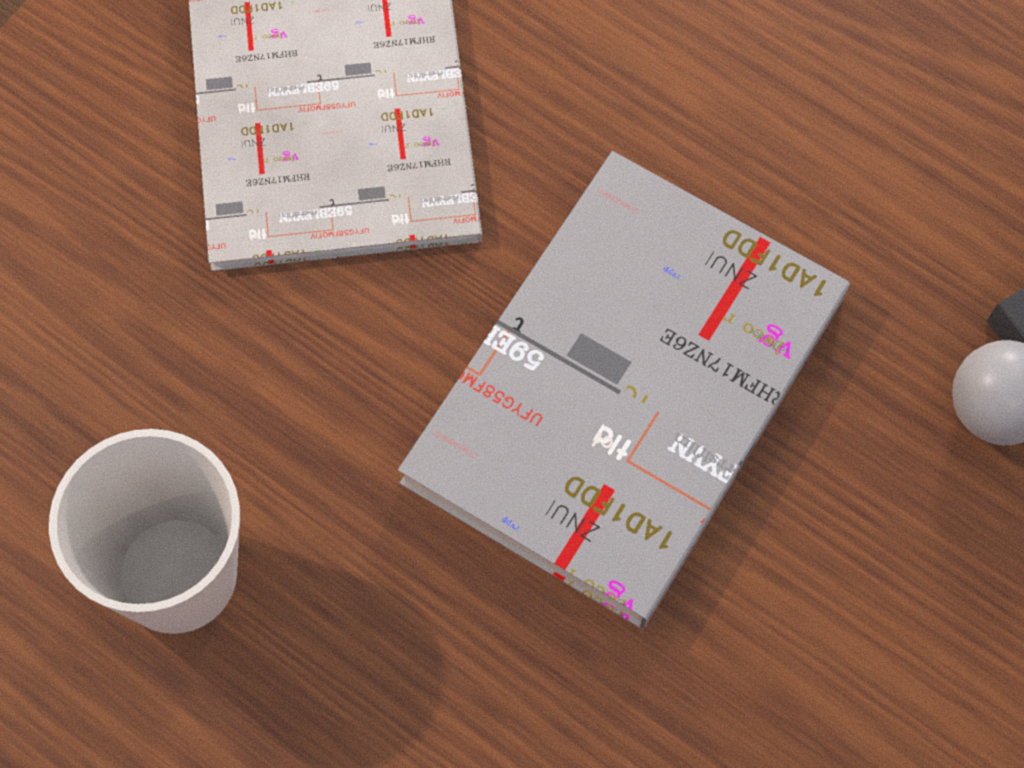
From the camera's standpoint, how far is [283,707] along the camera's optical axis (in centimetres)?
83.4

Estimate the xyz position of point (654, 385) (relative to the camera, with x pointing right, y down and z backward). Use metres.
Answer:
(0.064, 0.001, -0.867)

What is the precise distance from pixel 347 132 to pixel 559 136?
0.333ft

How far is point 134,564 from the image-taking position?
851 mm

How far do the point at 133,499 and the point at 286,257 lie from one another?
144 millimetres

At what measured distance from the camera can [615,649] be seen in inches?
33.27

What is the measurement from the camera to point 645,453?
2.807 feet

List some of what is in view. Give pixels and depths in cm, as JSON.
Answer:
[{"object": "ball", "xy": [992, 392], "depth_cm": 84.4}]

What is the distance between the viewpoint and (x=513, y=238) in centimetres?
91.3

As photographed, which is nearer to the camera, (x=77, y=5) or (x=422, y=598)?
(x=422, y=598)

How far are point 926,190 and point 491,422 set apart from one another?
0.242 meters

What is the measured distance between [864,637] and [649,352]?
0.515 feet

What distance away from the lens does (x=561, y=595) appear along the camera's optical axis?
2.799 feet

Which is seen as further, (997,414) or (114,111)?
(114,111)

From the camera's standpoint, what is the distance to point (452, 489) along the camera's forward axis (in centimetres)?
84.9

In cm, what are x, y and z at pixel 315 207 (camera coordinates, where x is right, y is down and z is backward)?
(-9.2, -8.2, -90.7)

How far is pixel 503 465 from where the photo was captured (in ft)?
2.798
